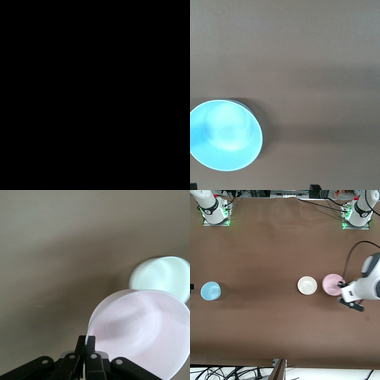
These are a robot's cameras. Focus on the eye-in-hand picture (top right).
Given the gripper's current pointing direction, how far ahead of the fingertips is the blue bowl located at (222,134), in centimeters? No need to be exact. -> 17 centimeters
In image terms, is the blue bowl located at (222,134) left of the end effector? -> yes
